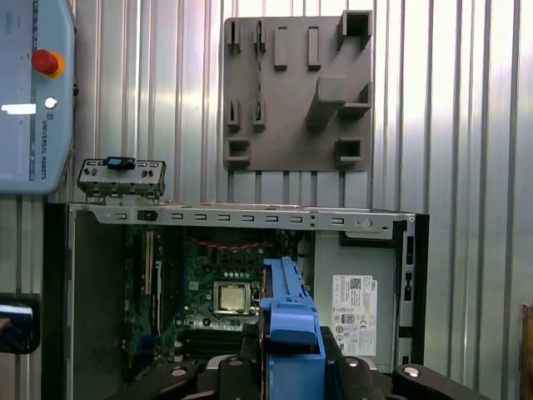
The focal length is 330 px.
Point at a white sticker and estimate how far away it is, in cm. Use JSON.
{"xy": [355, 305], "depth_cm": 31.4}
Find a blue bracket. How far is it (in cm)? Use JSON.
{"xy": [291, 330], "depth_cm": 12.1}
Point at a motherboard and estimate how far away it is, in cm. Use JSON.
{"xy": [220, 287], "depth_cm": 45.6}
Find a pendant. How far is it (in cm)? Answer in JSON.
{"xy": [33, 92], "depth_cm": 44.2}
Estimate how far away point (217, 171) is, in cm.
47.5
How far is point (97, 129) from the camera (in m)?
0.480
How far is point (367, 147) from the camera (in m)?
0.463
